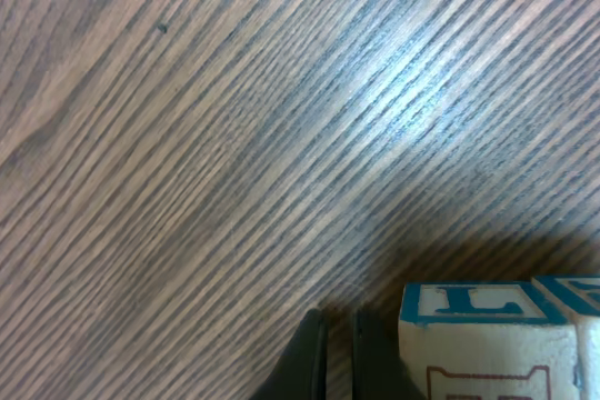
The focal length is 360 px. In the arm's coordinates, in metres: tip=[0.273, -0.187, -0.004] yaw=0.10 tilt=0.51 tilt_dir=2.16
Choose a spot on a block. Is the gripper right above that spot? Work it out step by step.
Block: pixel (489, 345)
Spot straight below the gripper: (337, 322)
Error right in the picture: about 0.035 m
Error up in the picture: about 0.009 m, ignoring height (the point only appears below the landing spot because of the viewpoint)
Picture right, in the arm's axes = (cos(yaw), sin(yaw)) = (cos(0.10), sin(0.10)) = (0.995, 0.100)
Picture up, in the arm's axes = (-sin(yaw), cos(yaw)) = (-0.100, 0.995)
Move = error right * picture right + error up * picture up = 0.035 * (0.995, 0.100) + 0.009 * (-0.100, 0.995) = (0.034, 0.012) m
Target = tip + move = (0.273, -0.187) + (0.034, 0.012) = (0.307, -0.175) m
Distance to move = sqrt(0.034^2 + 0.012^2) = 0.036 m
Lined up (within 0.02 m)? 0.036 >= 0.02, so no
